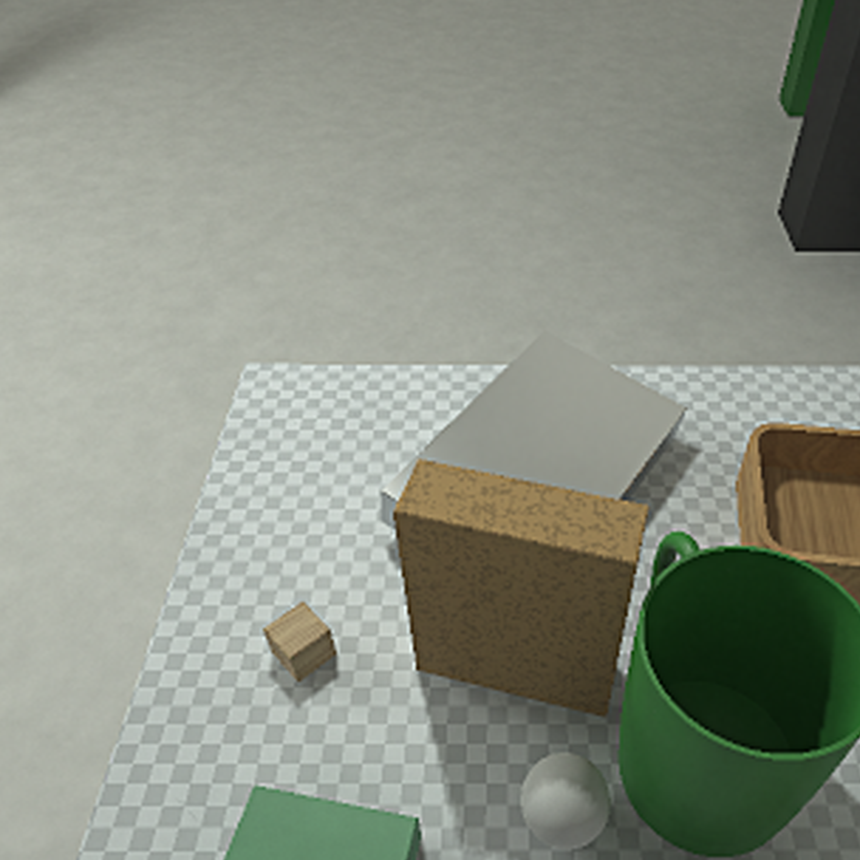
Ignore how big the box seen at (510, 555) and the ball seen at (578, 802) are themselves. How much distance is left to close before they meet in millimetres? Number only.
33
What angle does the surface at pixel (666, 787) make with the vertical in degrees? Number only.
2
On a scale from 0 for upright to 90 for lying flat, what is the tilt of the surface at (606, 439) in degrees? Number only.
82
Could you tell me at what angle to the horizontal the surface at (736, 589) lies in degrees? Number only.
89
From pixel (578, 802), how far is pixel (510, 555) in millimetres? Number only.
110
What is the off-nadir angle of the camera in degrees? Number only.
46
